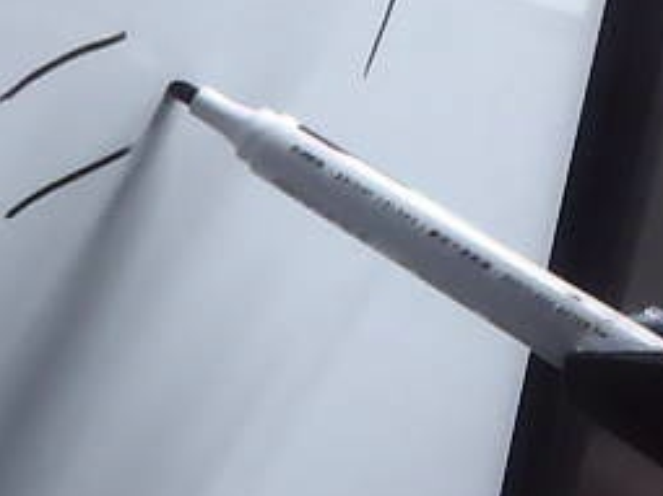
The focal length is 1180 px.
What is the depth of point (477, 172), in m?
0.384
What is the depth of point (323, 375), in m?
0.368
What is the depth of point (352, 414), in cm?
39.1
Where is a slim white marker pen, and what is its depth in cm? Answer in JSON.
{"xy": [518, 294], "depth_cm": 23.3}
